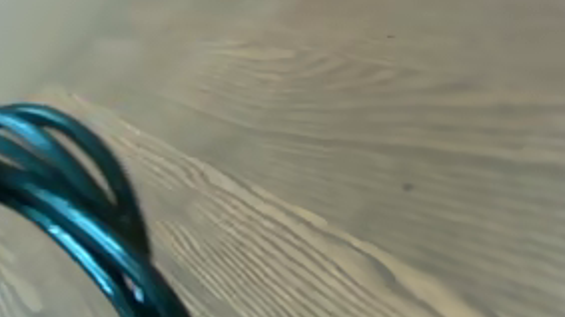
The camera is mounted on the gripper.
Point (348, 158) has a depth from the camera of four hundred five millimetres.
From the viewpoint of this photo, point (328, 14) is five hundred fifty-seven millimetres away.
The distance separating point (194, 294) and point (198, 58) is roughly three hundred fourteen millimetres.
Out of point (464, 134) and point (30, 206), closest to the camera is point (30, 206).
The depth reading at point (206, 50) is six hundred fifty millimetres.
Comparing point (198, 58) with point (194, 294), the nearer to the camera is point (194, 294).
